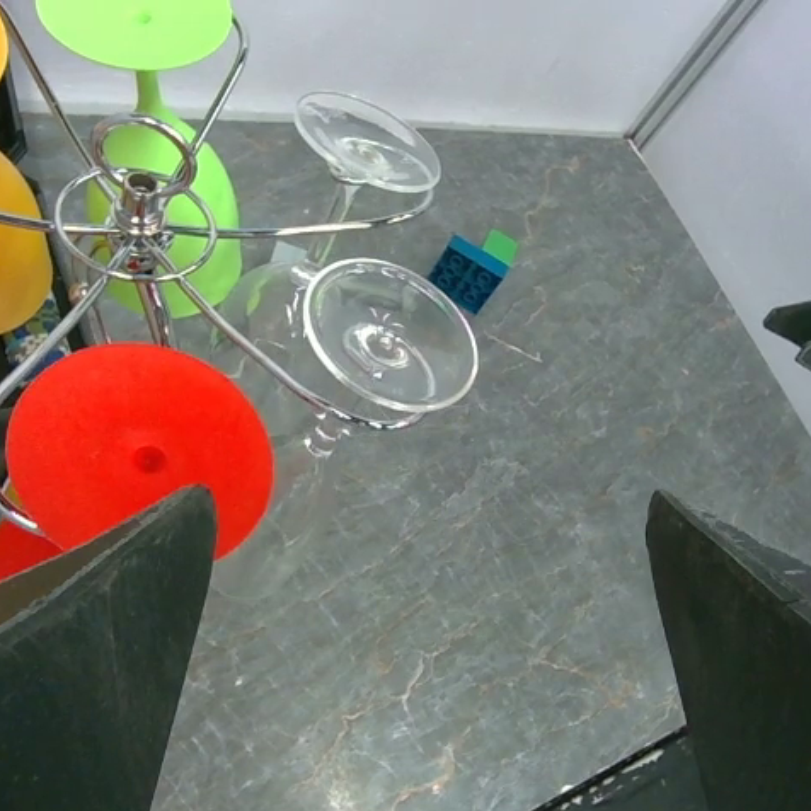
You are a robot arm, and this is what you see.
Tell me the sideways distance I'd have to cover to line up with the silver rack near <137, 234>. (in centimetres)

Left by 10.7cm

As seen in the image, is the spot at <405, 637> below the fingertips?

Yes

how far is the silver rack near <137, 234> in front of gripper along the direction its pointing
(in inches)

About 5.4in

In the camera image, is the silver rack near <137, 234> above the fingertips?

Yes

